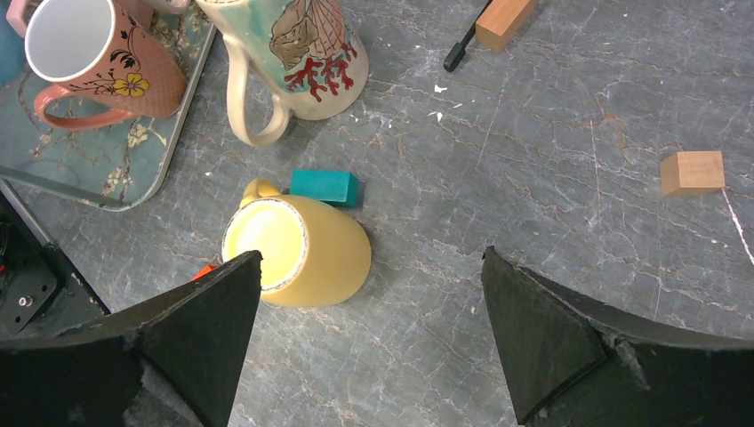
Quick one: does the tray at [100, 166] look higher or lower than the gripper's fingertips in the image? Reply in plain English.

In the image, the tray at [100, 166] appears higher than the gripper's fingertips.

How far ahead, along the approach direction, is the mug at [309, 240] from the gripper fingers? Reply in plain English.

The along-axis distance from the fingertips to the mug at [309, 240] works out to 1.8 inches.

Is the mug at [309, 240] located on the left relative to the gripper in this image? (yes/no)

yes

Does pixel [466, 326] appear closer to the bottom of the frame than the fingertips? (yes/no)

Yes.

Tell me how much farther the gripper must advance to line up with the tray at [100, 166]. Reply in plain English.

In the gripper's forward direction, the gap from the tips to the tray at [100, 166] measures 8.0 inches.

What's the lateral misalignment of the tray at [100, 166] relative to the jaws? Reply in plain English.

Compared with the fingertips, the tray at [100, 166] sits off to the side by 11.0 inches left.

